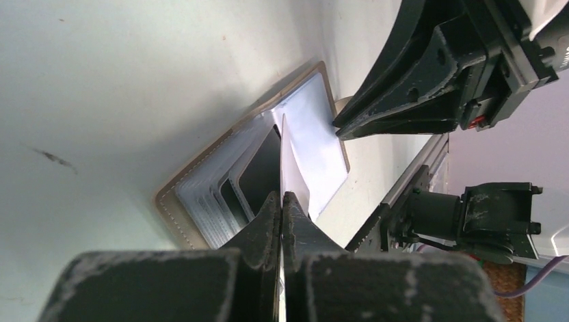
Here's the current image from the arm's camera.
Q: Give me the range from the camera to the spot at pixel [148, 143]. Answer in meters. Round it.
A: About 0.13 m.
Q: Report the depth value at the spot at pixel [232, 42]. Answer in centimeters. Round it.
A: I'd say 16 cm.
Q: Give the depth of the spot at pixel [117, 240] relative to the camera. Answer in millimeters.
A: 121 mm, roughly.
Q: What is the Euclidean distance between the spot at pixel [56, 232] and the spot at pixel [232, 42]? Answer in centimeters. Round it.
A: The distance is about 12 cm.
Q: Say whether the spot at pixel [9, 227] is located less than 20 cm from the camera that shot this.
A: yes
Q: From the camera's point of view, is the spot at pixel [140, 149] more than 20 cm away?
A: no
